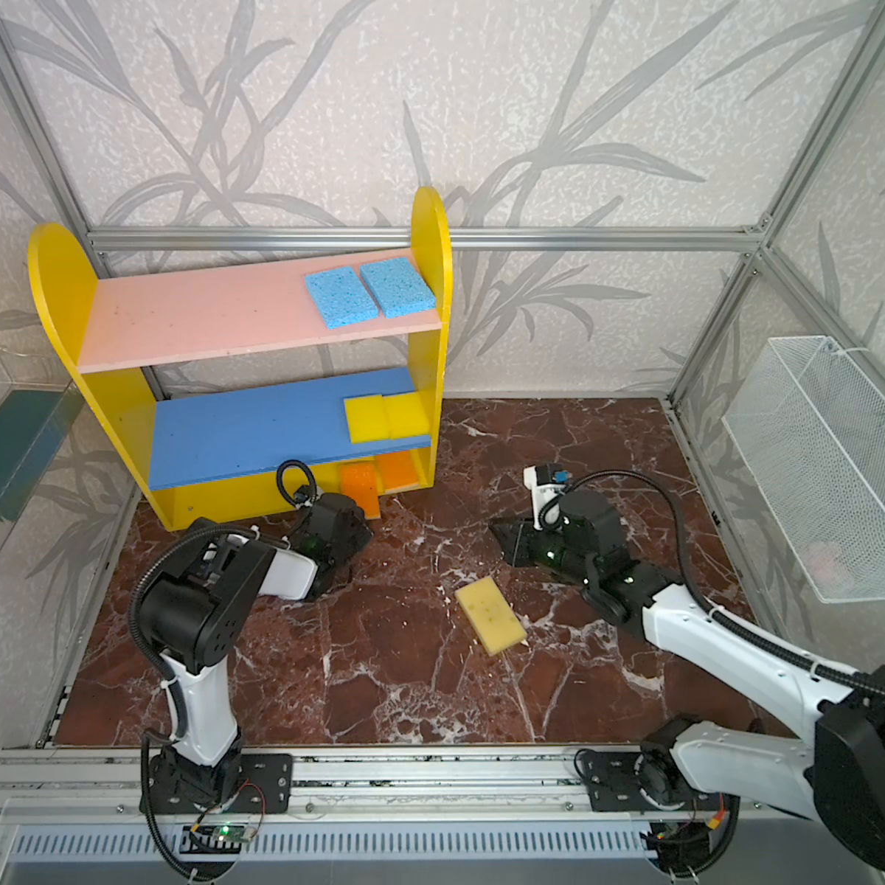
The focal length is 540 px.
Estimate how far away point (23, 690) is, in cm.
82.8
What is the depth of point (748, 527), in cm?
105.7
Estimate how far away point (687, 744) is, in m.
0.630
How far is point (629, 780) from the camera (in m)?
0.750
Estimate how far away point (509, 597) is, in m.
0.937
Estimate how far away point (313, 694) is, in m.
0.831
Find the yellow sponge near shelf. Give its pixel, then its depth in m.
(407, 418), 0.973 m
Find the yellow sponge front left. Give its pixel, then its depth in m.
(368, 419), 0.969 m
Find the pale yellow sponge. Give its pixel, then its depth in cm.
(487, 608), 89.9 cm
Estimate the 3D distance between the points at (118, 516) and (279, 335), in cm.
60.2
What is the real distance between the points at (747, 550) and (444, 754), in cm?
70.4
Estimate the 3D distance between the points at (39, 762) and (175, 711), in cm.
37.7
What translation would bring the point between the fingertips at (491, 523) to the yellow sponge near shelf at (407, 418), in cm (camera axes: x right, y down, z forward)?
-12.8, -16.9, 12.8
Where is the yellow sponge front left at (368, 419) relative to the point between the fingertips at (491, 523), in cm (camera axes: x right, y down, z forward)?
-19.8, -16.7, 12.4
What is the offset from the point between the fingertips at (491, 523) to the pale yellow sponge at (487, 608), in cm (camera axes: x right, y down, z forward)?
0.2, 15.0, 5.4
